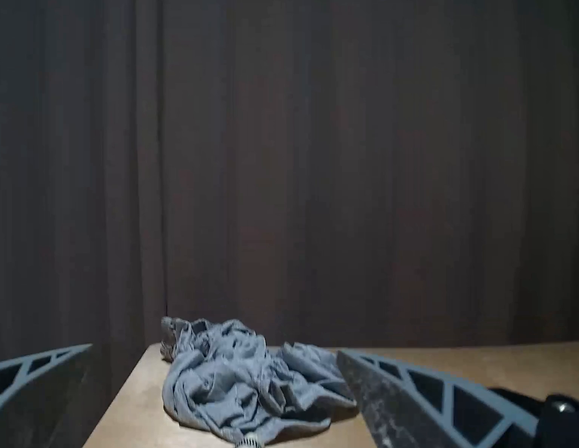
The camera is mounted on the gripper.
Need the closer of point 446,150 and point 117,412 to the camera. Answer in a sentence. Answer: Point 117,412 is the nearer one.
20 in — is point 177,200 closer than that to the camera? Reply YES or NO. Answer: NO
How far from the camera would you say point 233,213 is, in inches? Answer in a sentence. Answer: Its depth is about 41.8 in.
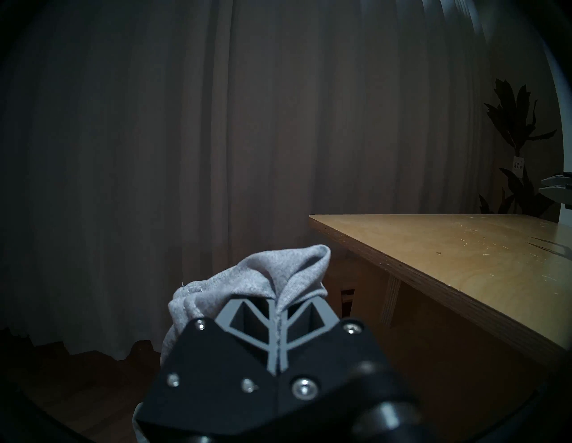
Need the closer of point 165,153 and point 272,224 to the camera. Answer in a sentence. Answer: Point 165,153 is the nearer one.
6 in — is point 426,360 closer than that to the camera? Reply YES or NO. Answer: NO
How far from the camera would you say point 185,282 is, in inches? Answer in a sentence. Answer: Its depth is about 35.1 in.
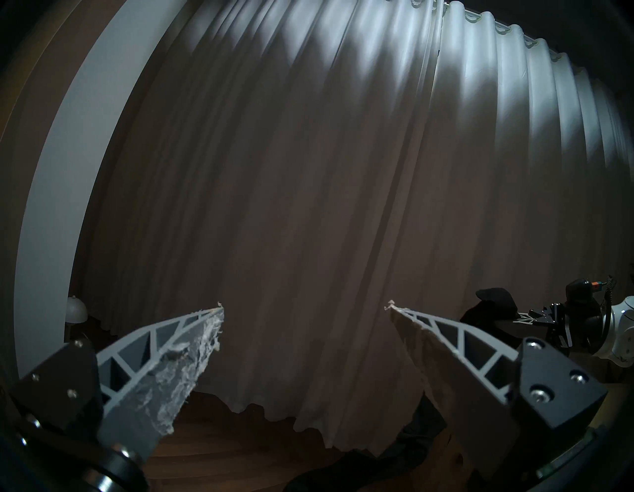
20 in — is point 423,222 closer than that to the camera? Reply YES or NO. Answer: NO
How far from the camera would you say point 323,74 is, in inches? Answer in a sentence. Answer: Its depth is about 50.4 in.
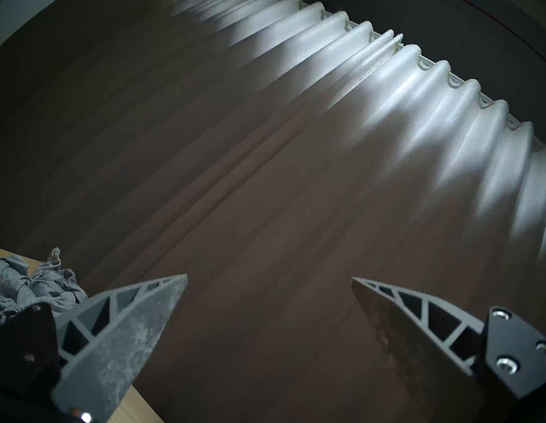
70 in — is point 466,48 closer than that to the camera? Reply YES or NO. Answer: NO
How far from the camera would you say point 111,71 is, in inches? Answer in a sentence. Answer: Its depth is about 56.2 in.
